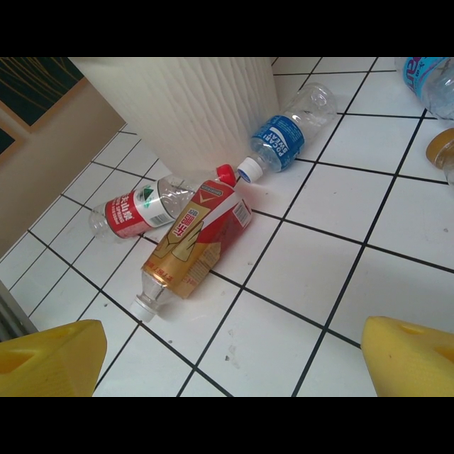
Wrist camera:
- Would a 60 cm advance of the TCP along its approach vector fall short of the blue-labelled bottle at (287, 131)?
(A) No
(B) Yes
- A
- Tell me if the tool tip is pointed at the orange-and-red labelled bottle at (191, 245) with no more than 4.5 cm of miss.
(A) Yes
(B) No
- B
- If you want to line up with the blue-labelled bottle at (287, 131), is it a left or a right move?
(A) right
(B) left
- A
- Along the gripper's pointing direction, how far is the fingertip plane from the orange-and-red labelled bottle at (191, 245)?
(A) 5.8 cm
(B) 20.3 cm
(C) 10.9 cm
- B
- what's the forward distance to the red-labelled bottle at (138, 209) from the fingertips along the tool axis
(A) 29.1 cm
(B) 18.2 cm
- A
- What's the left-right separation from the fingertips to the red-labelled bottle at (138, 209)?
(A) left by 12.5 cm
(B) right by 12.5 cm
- A
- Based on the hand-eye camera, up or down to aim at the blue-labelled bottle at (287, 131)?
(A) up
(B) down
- A
